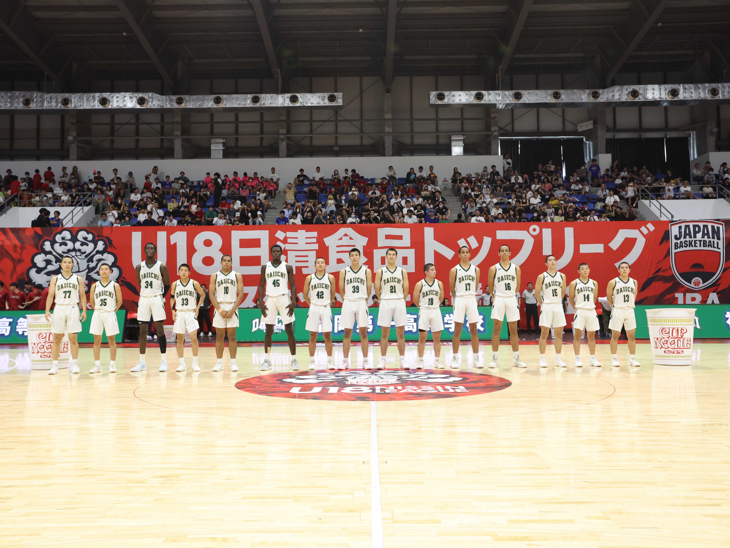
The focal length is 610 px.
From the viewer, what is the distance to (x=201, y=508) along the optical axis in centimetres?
373

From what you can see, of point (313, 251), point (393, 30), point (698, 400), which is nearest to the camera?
point (698, 400)

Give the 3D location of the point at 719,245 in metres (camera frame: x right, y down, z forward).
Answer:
(9.53, -0.76, 16.53)

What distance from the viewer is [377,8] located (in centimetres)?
2268

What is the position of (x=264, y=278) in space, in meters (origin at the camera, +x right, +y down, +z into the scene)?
(-1.73, 0.07, 10.48)

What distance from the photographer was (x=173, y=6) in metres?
22.5

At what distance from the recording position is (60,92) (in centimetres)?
2521

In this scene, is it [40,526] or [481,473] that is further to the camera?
[481,473]

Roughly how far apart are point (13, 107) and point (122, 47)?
5323 mm

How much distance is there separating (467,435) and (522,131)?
86.1ft

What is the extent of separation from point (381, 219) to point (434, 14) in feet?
29.0

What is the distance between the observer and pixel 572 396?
771 centimetres

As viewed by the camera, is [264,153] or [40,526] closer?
[40,526]

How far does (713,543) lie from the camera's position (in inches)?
126

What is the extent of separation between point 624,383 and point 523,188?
1660 cm

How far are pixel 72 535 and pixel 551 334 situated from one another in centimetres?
1661

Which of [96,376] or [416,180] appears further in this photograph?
[416,180]

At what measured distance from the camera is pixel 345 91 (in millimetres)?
29362

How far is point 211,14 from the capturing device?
75.9 ft

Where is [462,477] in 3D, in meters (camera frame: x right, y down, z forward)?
(0.69, 1.45, 4.34)

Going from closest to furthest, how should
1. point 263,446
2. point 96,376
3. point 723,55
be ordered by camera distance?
point 263,446
point 96,376
point 723,55

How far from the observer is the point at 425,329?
414 inches

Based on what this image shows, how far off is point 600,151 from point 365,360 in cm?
2138
